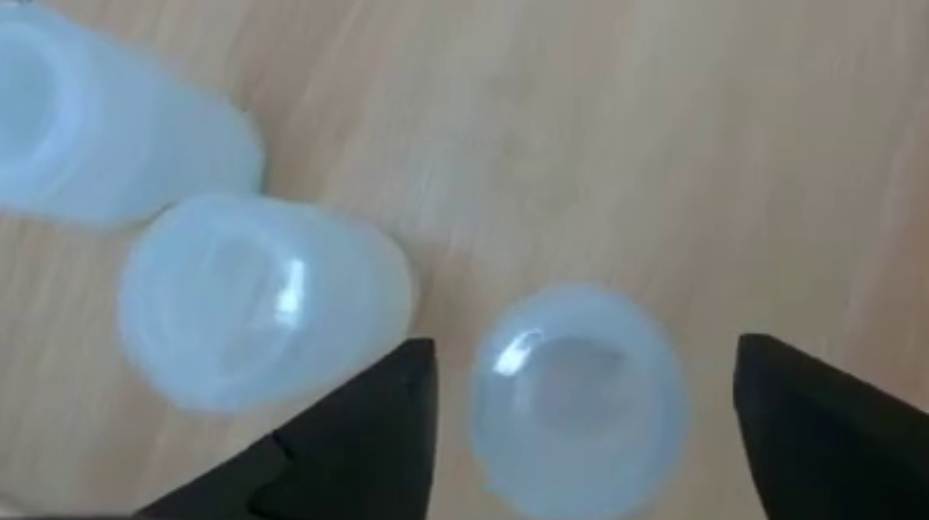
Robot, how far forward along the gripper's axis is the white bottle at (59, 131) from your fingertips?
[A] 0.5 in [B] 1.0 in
[A] 0.5 in
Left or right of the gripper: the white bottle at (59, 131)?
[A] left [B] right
[A] left
